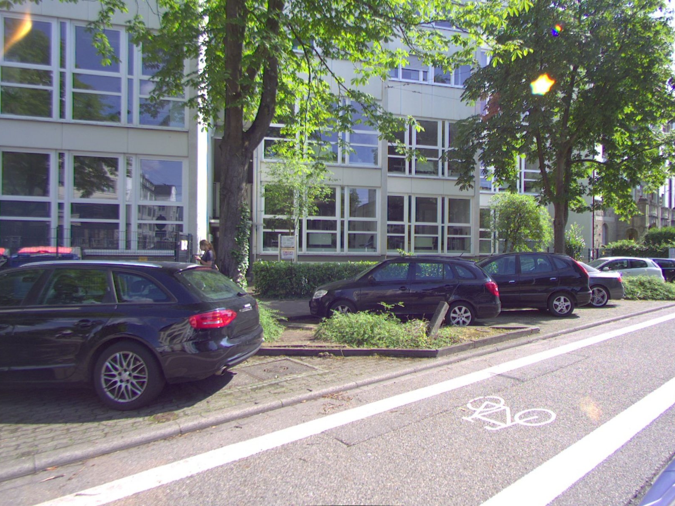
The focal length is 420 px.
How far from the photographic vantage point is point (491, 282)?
8424 mm

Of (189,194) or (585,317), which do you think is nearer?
(585,317)

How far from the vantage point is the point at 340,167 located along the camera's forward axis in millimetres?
17969

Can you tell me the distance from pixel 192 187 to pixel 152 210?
1.36 metres

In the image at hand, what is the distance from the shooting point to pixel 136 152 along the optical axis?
12.9 m

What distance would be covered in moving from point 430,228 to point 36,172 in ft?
61.6

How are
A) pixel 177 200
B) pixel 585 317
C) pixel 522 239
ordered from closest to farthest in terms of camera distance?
pixel 585 317, pixel 177 200, pixel 522 239

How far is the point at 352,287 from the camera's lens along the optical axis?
881 centimetres

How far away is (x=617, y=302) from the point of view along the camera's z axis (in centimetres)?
1288

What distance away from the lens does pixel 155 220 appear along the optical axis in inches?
513

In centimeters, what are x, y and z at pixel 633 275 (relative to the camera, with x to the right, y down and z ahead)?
(1218, 87, 1673)

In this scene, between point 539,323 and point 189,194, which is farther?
point 189,194

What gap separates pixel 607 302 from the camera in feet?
39.8

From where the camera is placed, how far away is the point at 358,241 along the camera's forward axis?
21.5 m

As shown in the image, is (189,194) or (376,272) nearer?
(376,272)

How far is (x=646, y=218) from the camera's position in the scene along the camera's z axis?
3162 centimetres

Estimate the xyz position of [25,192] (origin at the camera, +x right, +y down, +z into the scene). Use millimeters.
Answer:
(-10060, -1876, 13965)

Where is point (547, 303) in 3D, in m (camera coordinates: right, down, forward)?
(5.20, 1.21, 10.18)

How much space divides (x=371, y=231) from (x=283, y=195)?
5105 mm

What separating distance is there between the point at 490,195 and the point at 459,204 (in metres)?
3.88

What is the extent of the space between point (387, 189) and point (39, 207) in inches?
533

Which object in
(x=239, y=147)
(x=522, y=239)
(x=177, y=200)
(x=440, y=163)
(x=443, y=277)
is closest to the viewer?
(x=239, y=147)

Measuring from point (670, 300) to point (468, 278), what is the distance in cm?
986
